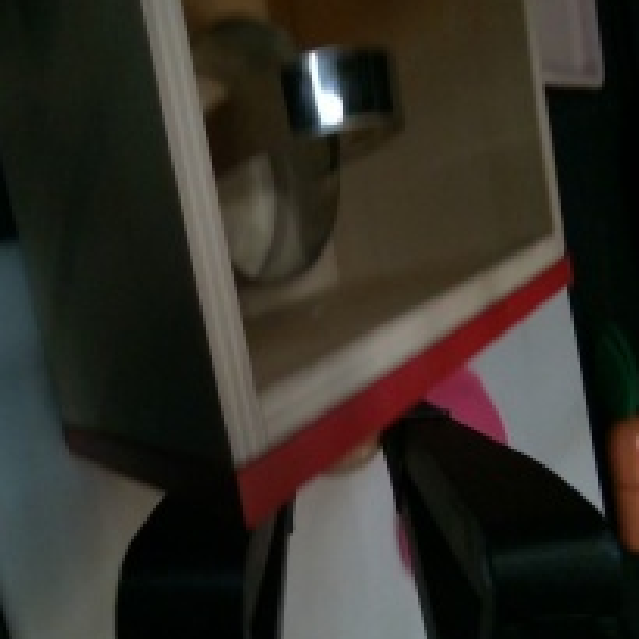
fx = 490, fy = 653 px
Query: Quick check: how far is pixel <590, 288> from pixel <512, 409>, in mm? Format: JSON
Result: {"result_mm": 130}
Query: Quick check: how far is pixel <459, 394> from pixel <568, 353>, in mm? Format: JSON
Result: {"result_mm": 125}
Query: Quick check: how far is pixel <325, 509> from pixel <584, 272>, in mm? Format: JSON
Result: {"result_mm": 239}
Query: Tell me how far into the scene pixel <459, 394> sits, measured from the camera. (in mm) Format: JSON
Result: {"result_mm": 203}
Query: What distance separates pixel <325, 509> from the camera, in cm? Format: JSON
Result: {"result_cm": 17.1}
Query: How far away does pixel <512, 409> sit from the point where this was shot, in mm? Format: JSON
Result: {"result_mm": 240}
